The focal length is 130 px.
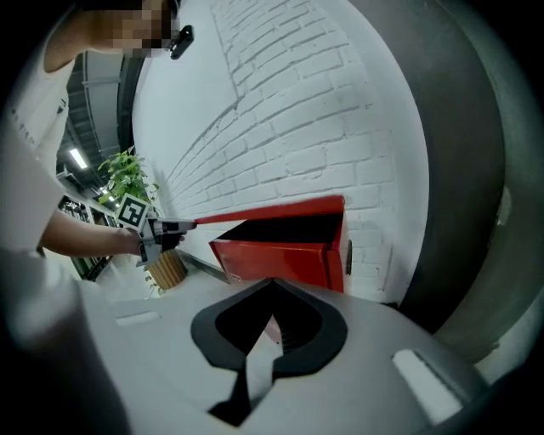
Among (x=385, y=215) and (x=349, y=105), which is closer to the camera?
(x=349, y=105)

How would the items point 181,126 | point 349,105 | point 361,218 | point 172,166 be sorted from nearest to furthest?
point 349,105 < point 361,218 < point 181,126 < point 172,166

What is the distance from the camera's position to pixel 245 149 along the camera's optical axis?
42.2 cm

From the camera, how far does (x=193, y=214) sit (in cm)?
88.5

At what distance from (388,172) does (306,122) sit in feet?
0.788

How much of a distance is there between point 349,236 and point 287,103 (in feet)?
1.389

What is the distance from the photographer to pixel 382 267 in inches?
12.46

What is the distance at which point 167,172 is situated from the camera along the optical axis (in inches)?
36.49

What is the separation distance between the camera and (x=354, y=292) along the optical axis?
40.3cm

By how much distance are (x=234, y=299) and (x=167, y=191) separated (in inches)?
57.61

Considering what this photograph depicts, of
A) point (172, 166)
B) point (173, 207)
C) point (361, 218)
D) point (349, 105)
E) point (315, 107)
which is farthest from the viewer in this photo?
point (173, 207)

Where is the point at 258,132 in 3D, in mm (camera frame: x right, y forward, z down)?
(-45, 371, -268)

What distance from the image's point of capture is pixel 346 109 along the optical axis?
22.7 cm

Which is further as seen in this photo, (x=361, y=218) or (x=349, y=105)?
(x=361, y=218)

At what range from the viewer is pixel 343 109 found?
23.0 cm

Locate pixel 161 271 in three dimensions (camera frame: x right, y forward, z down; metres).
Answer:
(-1.222, 1.080, 0.609)

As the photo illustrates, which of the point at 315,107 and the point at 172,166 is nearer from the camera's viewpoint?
the point at 315,107

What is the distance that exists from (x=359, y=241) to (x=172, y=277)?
5.643 ft

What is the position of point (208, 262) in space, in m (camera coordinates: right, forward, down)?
(-0.600, 1.094, 0.433)

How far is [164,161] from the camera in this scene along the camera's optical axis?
0.888 m

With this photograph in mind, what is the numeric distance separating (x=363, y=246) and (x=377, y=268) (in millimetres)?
101

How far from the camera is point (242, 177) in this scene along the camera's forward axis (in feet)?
1.579

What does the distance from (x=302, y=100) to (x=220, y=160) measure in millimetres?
393
